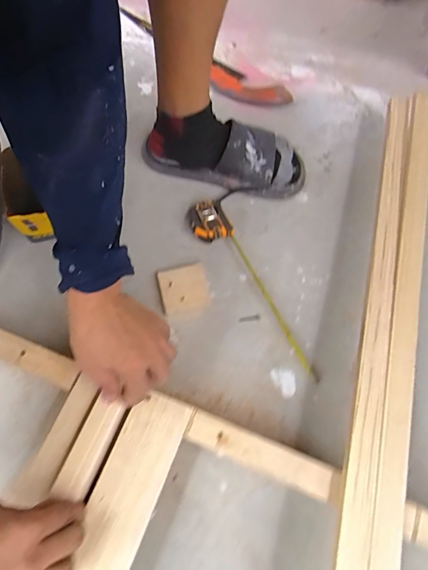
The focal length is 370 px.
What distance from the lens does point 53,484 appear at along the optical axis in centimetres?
42.8

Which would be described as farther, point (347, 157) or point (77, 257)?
point (347, 157)

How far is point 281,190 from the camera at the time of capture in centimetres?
59.8

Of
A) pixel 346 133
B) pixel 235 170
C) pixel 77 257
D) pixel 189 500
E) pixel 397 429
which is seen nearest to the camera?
pixel 77 257

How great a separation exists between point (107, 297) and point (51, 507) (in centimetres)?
21.2

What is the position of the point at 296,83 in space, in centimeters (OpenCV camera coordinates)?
(16.5, -40.1, 69.9)

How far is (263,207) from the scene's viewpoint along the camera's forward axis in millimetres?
640

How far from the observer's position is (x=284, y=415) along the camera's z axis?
52.5 cm

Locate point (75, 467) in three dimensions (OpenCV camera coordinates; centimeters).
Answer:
(-15.5, 20.2, 43.4)

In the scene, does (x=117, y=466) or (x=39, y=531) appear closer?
(x=39, y=531)

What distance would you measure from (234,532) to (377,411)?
23.1cm

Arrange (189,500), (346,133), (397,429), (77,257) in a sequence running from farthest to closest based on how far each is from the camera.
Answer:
(346,133) → (189,500) → (397,429) → (77,257)

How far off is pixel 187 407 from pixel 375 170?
0.456m

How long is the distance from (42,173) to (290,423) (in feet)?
1.422

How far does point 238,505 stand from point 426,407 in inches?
10.87

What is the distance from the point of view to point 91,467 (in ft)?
1.447

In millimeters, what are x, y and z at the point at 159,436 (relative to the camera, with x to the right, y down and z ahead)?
(-64, 178, 459)

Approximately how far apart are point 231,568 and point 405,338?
0.350 metres

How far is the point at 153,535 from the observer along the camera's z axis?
1.582 ft

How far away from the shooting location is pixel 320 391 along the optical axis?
534mm

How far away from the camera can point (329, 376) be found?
535mm

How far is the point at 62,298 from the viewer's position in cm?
56.8

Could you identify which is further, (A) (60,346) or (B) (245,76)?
(B) (245,76)
